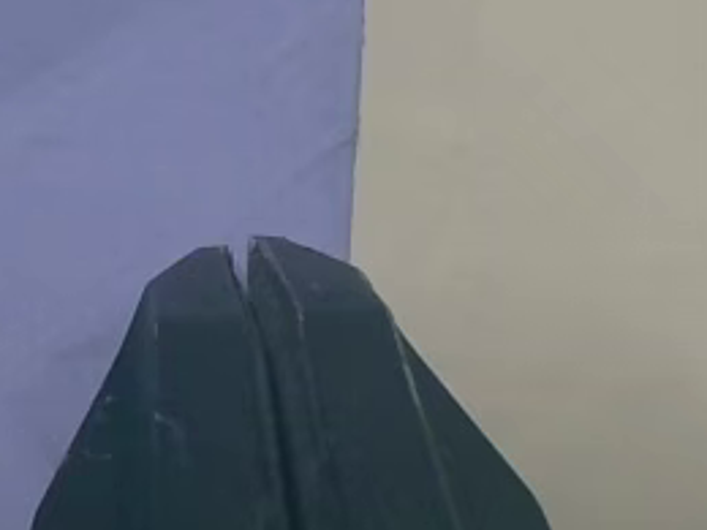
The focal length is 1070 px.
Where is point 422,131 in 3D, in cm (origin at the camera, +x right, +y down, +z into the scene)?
(0.7, -1.5, 11.9)

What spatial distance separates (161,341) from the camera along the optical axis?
0.073 m

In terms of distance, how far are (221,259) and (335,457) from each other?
27mm

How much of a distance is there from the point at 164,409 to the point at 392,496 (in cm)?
1.5

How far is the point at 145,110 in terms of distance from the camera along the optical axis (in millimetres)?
121

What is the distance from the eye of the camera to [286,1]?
0.132 meters

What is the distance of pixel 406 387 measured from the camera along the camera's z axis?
72 mm

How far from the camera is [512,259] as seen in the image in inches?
4.49

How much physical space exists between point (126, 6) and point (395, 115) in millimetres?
37

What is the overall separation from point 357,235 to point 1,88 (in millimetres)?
45

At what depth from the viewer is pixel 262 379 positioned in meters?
0.071

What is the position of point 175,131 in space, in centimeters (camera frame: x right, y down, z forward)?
(-2.0, -1.5, 12.0)

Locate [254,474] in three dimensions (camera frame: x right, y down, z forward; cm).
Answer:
(-0.6, 1.3, 6.5)

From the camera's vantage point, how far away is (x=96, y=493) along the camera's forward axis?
66mm

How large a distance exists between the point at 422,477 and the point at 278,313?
1.6 centimetres

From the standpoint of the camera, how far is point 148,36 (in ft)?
0.417

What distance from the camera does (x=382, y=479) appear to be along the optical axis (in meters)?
0.066
